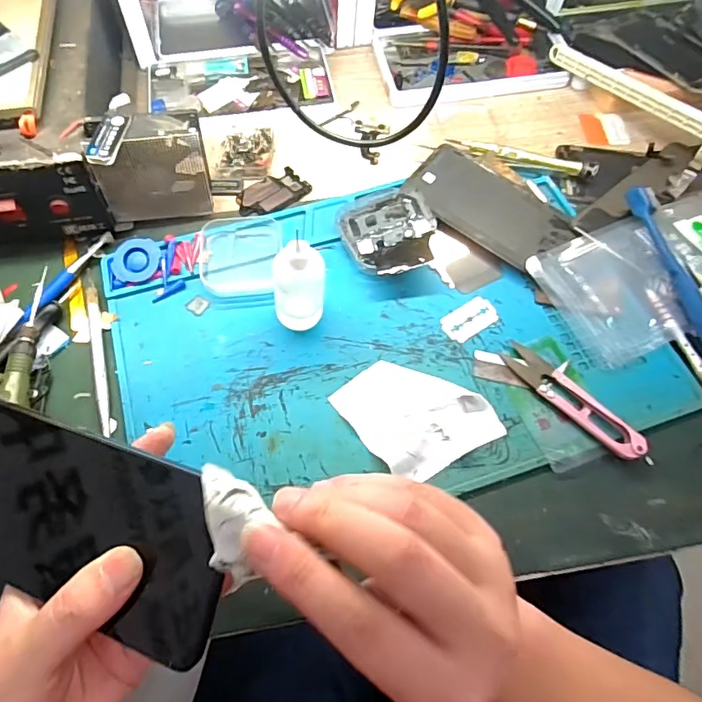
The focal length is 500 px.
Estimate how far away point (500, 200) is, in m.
0.41
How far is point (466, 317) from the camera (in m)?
0.37
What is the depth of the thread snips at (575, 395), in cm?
33.6
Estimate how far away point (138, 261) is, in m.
0.39
